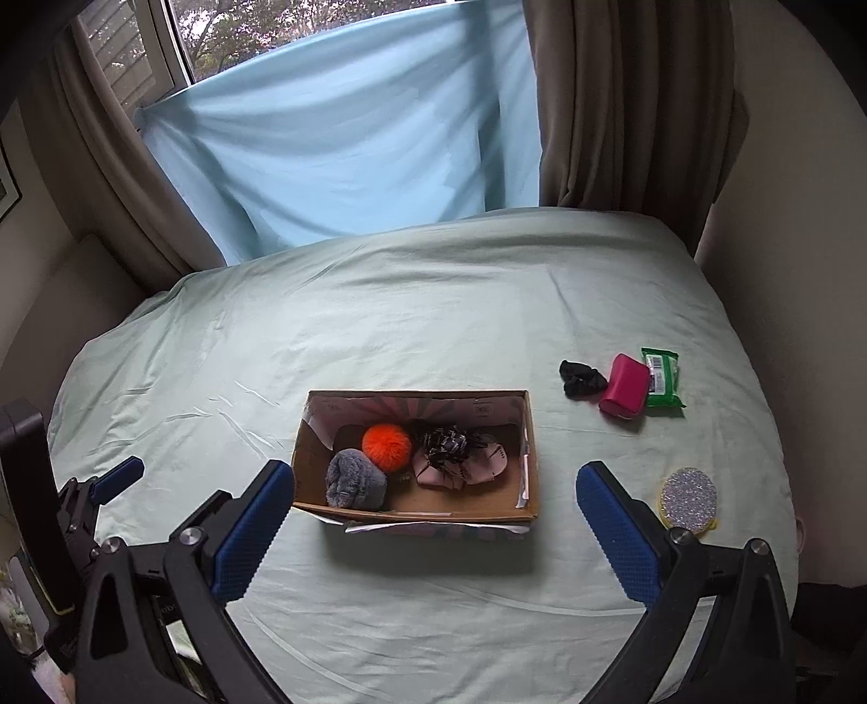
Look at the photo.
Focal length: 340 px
Carrying the orange pom-pom to the pink pouch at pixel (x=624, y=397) means a horizontal move to the right in the frame.
The orange pom-pom at pixel (x=386, y=443) is offset from the green wipes pack at pixel (x=660, y=363), in the camera's directions, by 17.2 inches to the left, 4.3 inches down and 0.9 inches back.
The pink pouch, as compared with the cardboard box at pixel (x=335, y=419), is found further to the right in the image.
